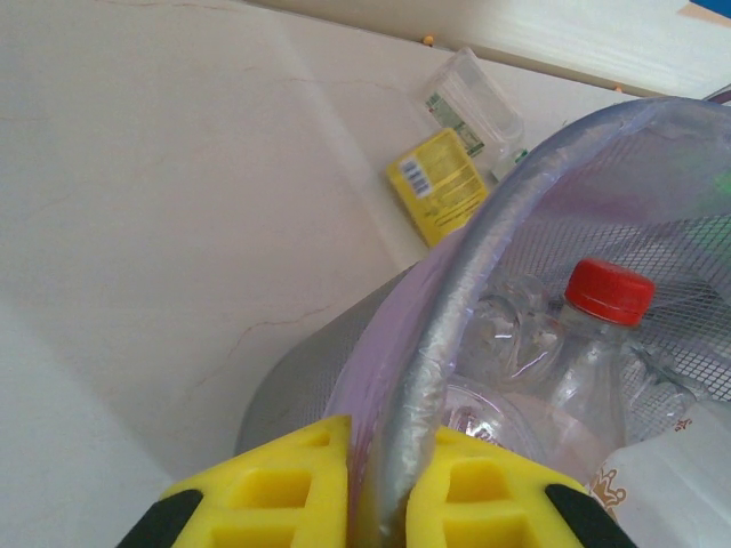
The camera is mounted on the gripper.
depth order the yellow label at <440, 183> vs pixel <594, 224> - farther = yellow label at <440, 183>
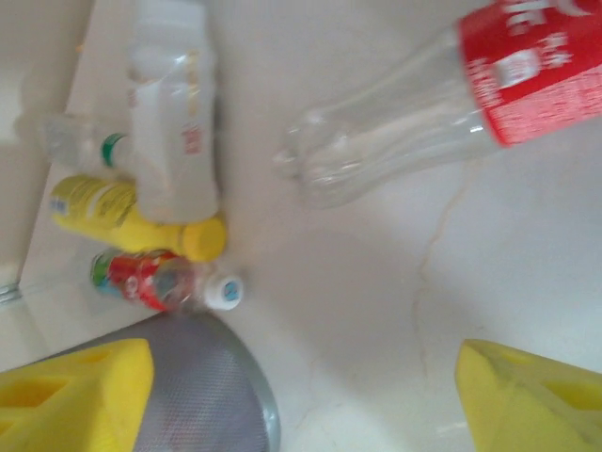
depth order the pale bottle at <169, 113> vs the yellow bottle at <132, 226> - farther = yellow bottle
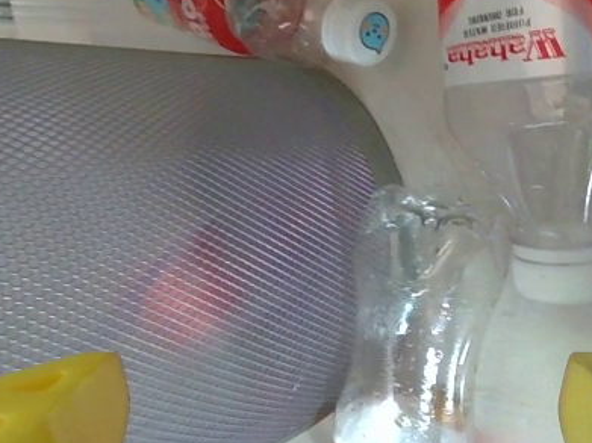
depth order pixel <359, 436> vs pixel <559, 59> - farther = pixel <359, 436>
